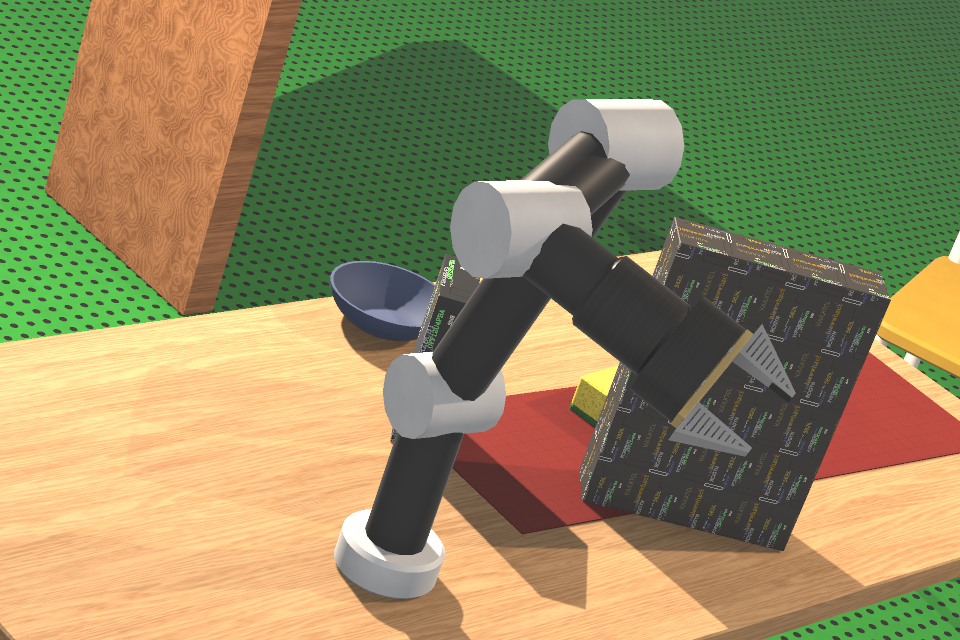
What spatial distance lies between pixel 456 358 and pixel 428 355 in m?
0.039

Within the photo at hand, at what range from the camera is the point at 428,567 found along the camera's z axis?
6.917 feet

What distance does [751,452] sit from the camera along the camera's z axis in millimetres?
2328

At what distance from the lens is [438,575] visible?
85.20 inches

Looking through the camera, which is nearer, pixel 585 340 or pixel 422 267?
pixel 585 340

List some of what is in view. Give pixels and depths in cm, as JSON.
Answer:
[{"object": "bowl", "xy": [382, 298], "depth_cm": 257.7}]

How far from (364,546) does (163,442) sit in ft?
0.767

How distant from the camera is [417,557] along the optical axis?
211.3 cm

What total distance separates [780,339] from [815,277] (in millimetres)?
68

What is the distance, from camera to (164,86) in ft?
14.047

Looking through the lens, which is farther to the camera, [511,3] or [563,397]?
[511,3]

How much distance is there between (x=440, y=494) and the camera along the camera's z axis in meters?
2.095

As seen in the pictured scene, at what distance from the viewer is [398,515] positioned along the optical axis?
2.091 meters

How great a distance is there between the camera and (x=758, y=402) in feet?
7.555

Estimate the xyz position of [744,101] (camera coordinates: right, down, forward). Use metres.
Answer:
(0.656, -0.542, 6.147)

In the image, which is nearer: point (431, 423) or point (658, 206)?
point (431, 423)

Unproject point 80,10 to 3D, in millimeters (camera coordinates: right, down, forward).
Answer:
(-867, -672, 5381)

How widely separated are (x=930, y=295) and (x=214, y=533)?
231.2 centimetres
